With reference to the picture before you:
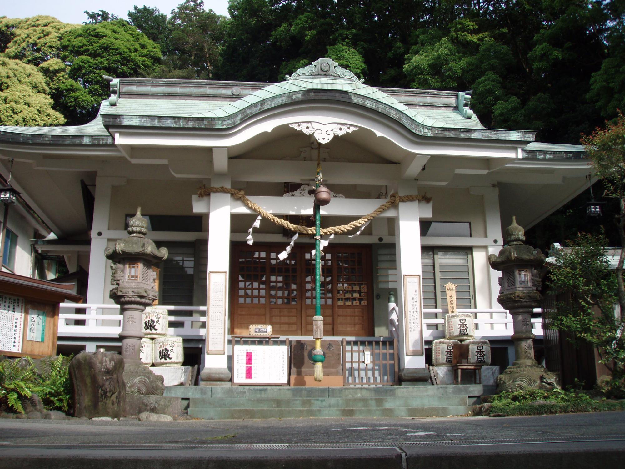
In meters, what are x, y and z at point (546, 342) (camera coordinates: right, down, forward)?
(4.14, 1.91, 10.41)

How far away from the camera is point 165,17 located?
3875 cm

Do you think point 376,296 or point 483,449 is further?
point 376,296

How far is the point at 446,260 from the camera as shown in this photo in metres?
13.6

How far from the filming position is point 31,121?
2525 cm

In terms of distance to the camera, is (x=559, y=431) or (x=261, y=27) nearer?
(x=559, y=431)

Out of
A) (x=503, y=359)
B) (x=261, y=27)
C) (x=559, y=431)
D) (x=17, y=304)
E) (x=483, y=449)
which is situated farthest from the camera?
(x=261, y=27)

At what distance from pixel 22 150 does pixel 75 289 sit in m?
4.15

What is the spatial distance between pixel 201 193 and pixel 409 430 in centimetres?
698

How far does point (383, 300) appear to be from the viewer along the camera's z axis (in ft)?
43.8

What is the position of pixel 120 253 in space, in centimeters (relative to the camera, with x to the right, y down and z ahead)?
(-290, 28, 893)

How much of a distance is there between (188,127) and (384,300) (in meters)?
5.91

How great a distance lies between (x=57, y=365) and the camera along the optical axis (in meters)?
8.34

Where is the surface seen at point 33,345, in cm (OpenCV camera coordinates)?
(-438, 174, 925)

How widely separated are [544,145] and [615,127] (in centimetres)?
443

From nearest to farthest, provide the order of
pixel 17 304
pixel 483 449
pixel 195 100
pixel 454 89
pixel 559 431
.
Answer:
pixel 483 449
pixel 559 431
pixel 17 304
pixel 195 100
pixel 454 89

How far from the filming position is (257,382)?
31.8 ft

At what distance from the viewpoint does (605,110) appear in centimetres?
1698

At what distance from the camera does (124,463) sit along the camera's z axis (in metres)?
3.17

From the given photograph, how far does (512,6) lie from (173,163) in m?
17.5

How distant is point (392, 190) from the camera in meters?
11.9

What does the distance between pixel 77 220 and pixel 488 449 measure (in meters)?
14.9
